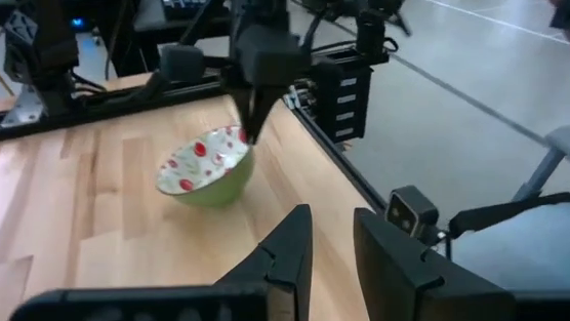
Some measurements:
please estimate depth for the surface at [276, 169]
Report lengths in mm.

452 millimetres

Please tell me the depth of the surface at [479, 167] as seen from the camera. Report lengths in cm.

157.0 centimetres

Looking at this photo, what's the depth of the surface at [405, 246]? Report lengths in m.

0.075 metres

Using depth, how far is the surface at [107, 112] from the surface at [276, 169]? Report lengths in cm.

33.4 centimetres

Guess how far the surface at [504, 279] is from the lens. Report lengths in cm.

47.8 centimetres

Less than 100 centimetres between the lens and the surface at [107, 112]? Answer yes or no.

yes

